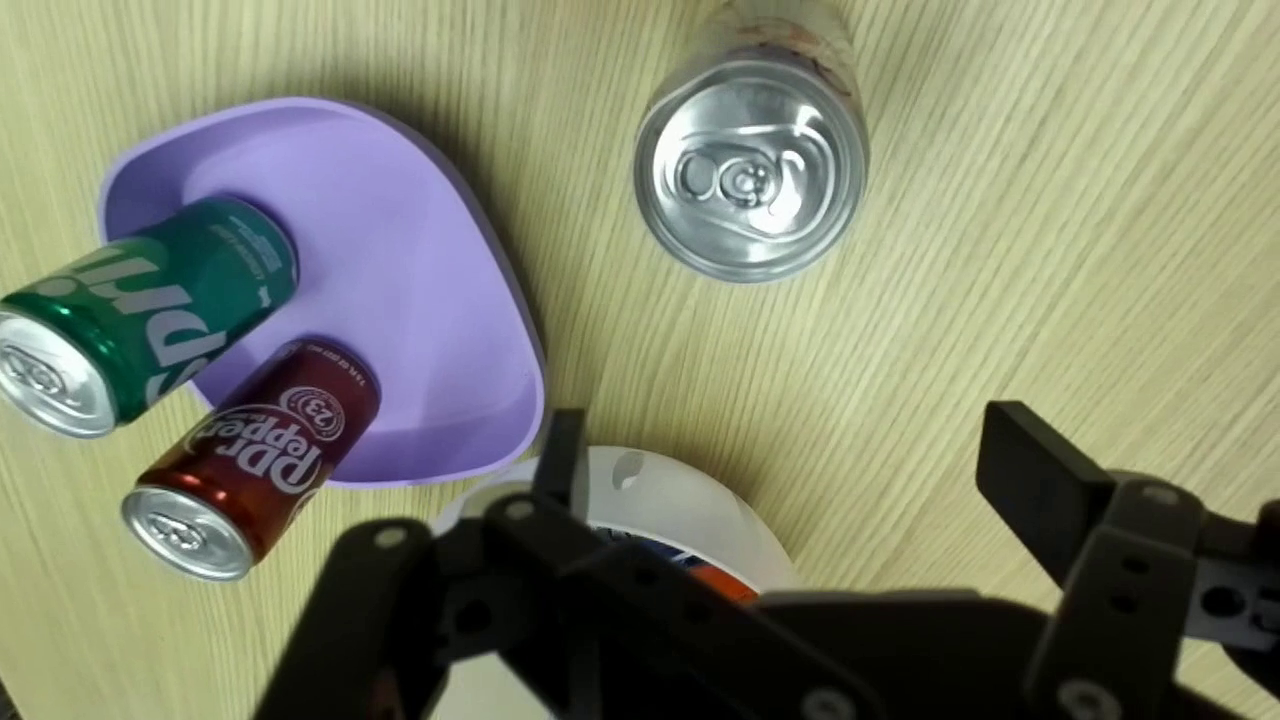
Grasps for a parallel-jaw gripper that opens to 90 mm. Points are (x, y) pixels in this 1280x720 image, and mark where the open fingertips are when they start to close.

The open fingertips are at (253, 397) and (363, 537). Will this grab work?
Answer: No

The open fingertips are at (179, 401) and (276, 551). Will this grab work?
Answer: Yes

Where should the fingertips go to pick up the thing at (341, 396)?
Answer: [[158, 424], [313, 536]]

